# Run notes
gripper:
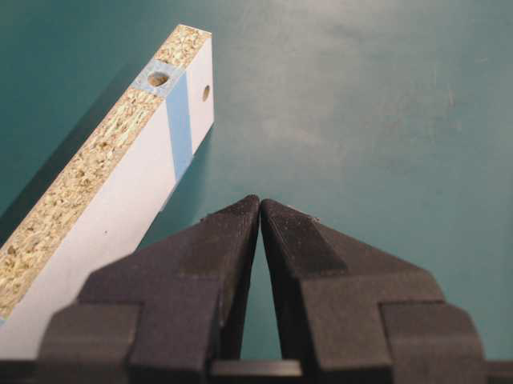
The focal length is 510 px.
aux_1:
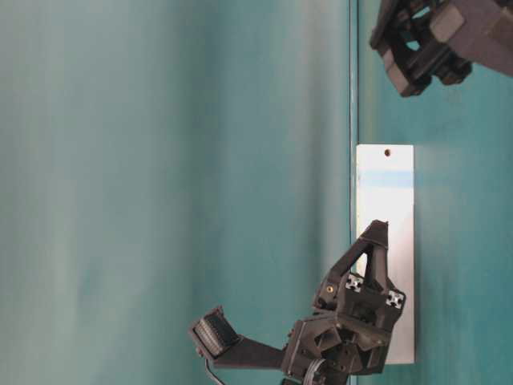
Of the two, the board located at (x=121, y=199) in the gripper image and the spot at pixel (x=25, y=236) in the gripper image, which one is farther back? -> The board located at (x=121, y=199) in the gripper image.
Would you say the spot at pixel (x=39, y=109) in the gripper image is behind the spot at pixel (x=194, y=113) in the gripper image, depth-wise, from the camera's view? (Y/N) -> Y.
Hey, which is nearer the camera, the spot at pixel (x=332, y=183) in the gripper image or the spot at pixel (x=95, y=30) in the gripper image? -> The spot at pixel (x=332, y=183) in the gripper image.
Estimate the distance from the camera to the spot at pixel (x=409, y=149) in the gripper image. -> 25 centimeters.
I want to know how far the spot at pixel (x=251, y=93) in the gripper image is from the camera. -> 26 centimeters.
